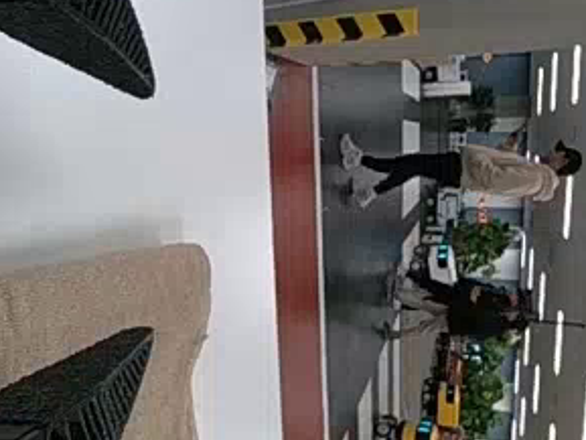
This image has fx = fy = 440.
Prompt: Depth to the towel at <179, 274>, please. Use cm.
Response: About 37.7 cm from the camera.

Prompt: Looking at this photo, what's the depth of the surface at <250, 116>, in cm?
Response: I'd estimate 52.3 cm.

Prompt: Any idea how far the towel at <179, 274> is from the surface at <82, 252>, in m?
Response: Estimated: 0.078 m.

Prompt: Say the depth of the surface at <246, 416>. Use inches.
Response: About 21.6 in from the camera.

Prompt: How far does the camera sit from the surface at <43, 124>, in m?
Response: Its depth is about 0.294 m.

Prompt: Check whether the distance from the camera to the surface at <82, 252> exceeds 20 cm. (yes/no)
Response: yes

